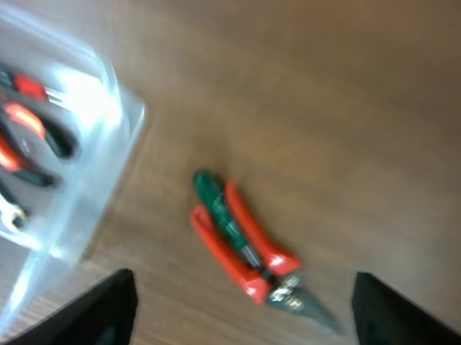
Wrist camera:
* **the red pliers at <269, 282> distance to camera (millimeters):** 270
* **sensor-to-container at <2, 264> distance (millimeters):** 274
* **the container lateral offset from jaws (millimeters):** left: 216
